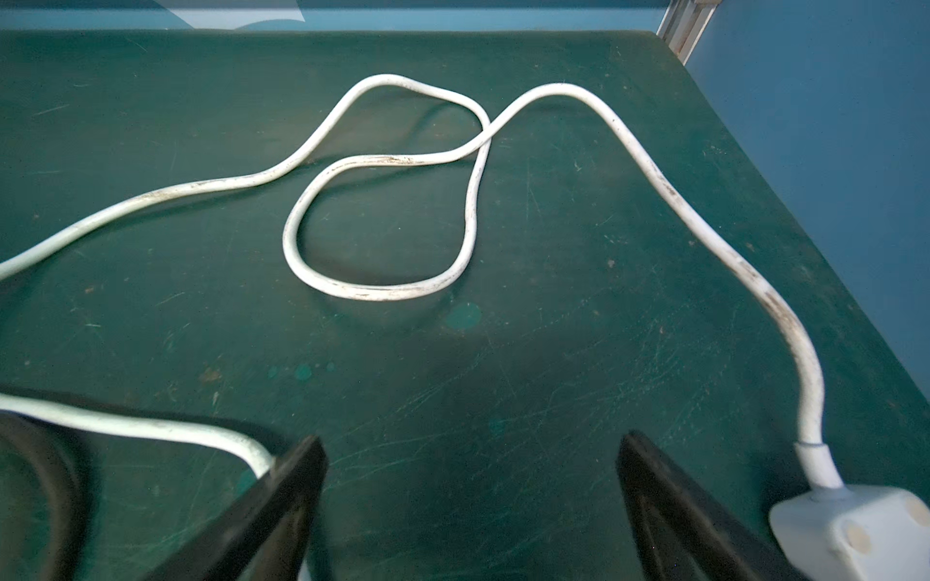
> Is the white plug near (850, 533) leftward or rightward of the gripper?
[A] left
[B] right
[B]
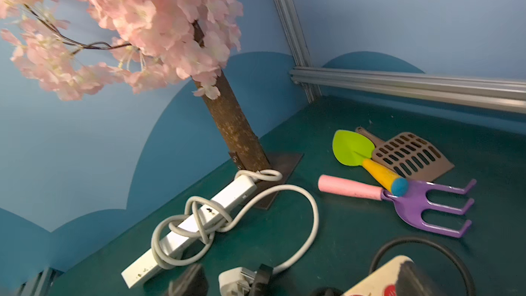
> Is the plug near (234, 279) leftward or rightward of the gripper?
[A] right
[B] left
[B]
